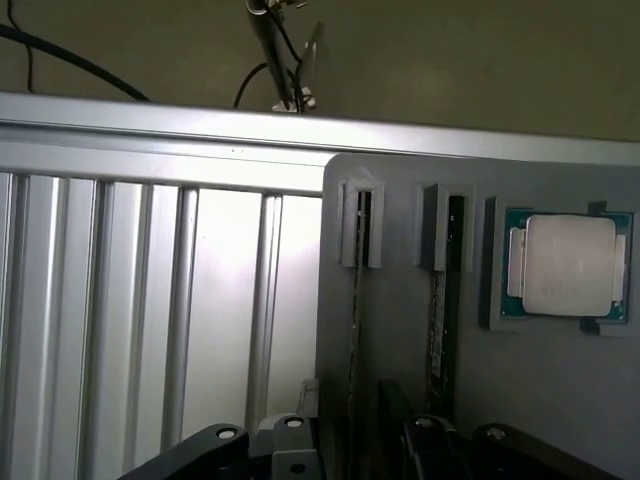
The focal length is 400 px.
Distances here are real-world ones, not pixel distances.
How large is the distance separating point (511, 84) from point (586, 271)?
3.460ft

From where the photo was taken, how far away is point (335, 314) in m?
0.178

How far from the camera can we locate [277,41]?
0.413 meters

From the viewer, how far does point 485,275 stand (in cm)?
17.4

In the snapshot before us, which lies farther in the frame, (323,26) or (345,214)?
(323,26)

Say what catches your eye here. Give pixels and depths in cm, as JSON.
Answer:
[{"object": "ram", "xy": [358, 300], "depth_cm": 16.3}]

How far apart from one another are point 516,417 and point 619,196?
110mm

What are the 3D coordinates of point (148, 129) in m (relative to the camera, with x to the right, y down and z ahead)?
(-0.080, -0.054, 0.184)

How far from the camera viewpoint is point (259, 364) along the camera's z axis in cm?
18.8

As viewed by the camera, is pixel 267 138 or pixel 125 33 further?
pixel 125 33

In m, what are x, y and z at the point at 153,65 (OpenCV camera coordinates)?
(-0.441, -0.477, 1.039)

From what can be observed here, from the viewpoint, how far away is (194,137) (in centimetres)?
18.5

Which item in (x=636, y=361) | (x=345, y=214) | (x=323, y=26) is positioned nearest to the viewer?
(x=345, y=214)

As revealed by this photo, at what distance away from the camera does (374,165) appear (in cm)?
17.7

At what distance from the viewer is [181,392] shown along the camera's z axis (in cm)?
18.7

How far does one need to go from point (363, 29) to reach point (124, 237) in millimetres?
1040

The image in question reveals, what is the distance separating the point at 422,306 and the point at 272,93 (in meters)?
0.968

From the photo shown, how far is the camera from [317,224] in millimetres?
185
